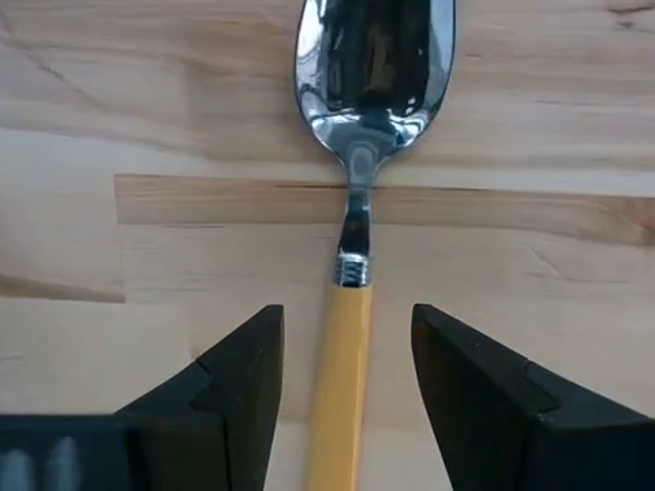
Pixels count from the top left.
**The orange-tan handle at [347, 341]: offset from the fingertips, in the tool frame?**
Right 1 millimeter; down 21 millimeters; forward 27 millimeters

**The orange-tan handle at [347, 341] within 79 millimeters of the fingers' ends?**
Yes

